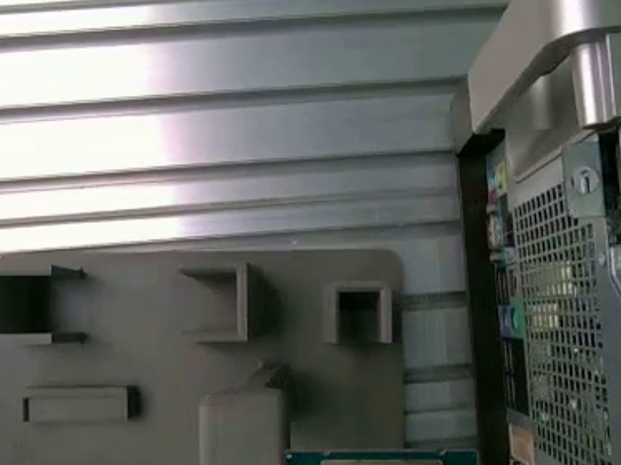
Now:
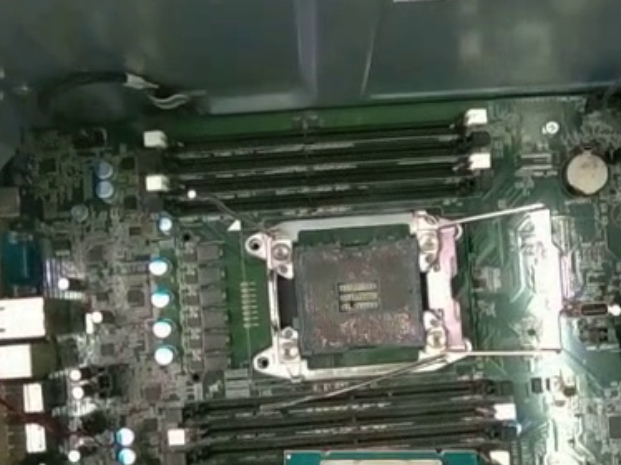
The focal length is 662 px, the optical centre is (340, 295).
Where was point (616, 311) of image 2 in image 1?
out of view
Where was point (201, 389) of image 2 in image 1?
out of view
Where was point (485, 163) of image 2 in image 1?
out of view
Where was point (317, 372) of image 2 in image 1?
out of view
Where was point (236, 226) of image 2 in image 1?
out of view
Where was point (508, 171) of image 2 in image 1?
out of view
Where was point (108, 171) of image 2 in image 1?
hidden
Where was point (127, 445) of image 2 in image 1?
hidden
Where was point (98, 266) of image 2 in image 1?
hidden
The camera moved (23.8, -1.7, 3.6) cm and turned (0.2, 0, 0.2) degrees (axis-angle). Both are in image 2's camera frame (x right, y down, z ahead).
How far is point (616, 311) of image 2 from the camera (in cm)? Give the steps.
Match in image 1: out of view, so can't triangulate
Estimated depth ≈ 30.7 cm
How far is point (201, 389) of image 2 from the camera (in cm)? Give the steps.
Match in image 1: out of view, so can't triangulate
Estimated depth ≈ 31.1 cm
